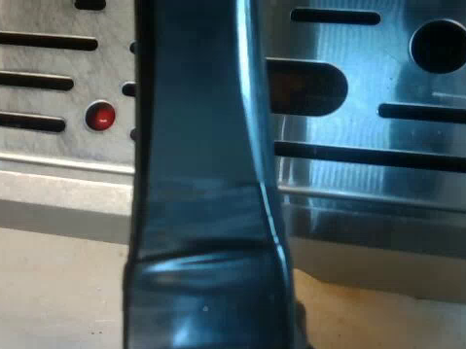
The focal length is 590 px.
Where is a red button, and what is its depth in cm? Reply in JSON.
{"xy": [100, 116], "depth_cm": 20.9}
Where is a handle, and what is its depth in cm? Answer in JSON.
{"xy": [201, 194], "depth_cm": 9.2}
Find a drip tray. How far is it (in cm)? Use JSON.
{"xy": [391, 108], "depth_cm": 19.1}
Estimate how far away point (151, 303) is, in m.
0.088
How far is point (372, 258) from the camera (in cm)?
19.7
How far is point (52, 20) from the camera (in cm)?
21.8
